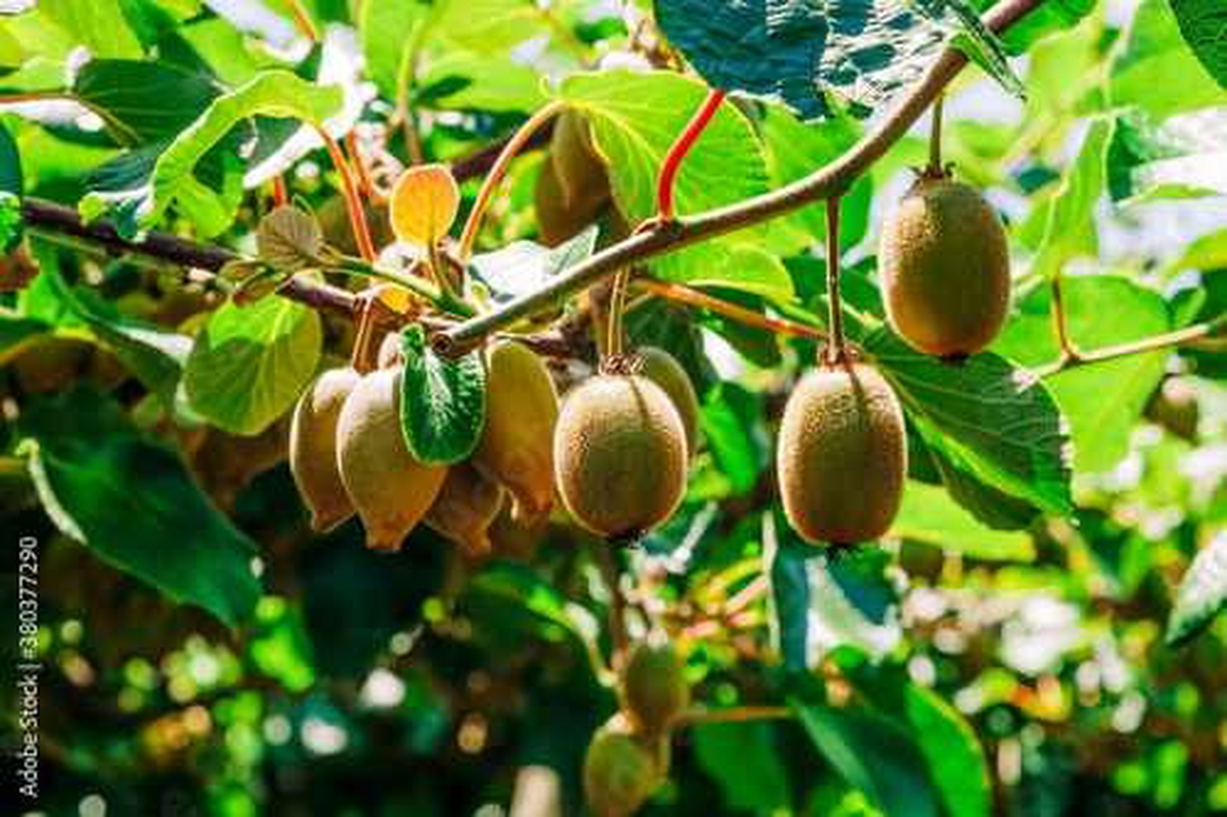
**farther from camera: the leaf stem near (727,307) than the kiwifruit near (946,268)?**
yes

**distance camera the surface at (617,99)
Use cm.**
67.4

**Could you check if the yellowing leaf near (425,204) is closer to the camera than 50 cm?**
no

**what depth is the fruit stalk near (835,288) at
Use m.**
0.588

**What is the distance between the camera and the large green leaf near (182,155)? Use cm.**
60.7

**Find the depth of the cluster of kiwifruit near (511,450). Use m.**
0.621

